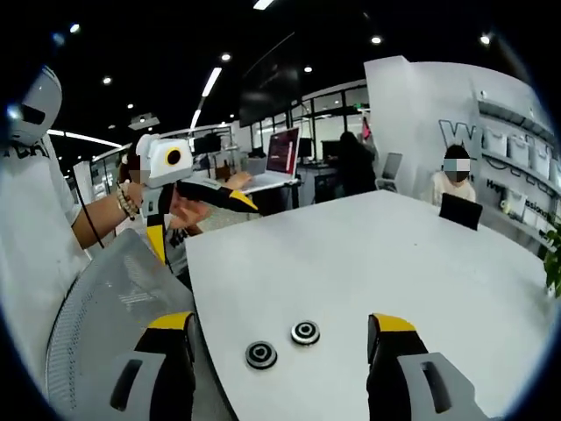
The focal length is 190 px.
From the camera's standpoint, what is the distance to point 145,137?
0.190 metres

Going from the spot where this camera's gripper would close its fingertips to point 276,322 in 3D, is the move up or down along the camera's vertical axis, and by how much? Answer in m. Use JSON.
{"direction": "down", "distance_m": 0.103}

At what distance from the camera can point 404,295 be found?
295 mm

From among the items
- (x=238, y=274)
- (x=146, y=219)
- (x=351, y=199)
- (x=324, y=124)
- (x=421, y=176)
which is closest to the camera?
(x=146, y=219)

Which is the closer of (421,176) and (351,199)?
(351,199)

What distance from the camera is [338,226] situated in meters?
0.611

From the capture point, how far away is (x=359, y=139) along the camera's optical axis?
2.256 metres

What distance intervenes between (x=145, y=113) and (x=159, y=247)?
488.9 centimetres

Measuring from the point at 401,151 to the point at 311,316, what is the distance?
2.345 meters

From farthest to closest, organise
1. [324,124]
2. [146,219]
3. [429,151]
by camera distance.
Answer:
[324,124]
[429,151]
[146,219]

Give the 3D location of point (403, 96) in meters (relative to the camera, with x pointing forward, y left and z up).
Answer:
(1.513, -1.499, 1.574)

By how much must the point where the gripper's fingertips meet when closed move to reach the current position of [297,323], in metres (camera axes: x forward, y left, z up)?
(0.128, -0.019, -0.090)

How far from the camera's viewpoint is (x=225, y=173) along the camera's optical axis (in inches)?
151.93

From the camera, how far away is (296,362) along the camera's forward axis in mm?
205

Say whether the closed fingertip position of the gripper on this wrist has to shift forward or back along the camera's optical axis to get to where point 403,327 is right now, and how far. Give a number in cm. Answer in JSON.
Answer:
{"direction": "back", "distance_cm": 4.8}

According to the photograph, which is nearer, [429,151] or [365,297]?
[365,297]

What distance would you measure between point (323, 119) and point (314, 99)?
57.3 cm

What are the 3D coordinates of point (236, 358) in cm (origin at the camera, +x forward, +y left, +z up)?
(21.2, 6.7, -19.6)

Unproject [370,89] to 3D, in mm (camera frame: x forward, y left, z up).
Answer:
(1884, -1234, 1872)

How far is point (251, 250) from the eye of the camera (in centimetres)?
50.0

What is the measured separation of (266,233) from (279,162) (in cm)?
45.2

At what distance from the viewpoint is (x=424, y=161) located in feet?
5.340

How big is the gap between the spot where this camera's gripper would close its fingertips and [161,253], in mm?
151

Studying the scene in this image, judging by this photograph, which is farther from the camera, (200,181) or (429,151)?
(429,151)

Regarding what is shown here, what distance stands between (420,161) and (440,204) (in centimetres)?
113.4

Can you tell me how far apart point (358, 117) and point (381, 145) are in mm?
1292

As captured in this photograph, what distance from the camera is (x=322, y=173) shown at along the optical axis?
2155 millimetres
